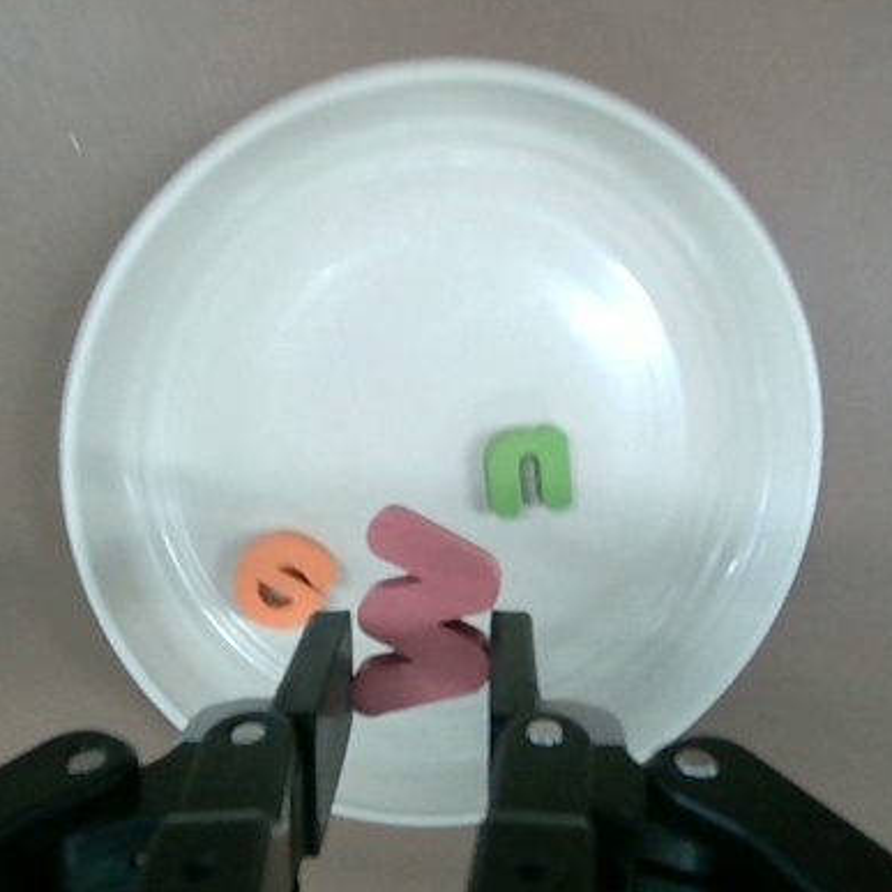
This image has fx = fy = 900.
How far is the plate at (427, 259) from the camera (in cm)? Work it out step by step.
True size ≈ 19.6 cm
Opposite edges: (67, 375), (819, 424)
Size in pixels = √((819 - 67)² + (424 - 375)²) = 754 px
Depth = focal length × true size / size in pixels = 900 × 19.6 / 754 = 23.4 cm
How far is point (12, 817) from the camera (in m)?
0.100
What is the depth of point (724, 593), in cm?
25.5
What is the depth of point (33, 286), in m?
0.232
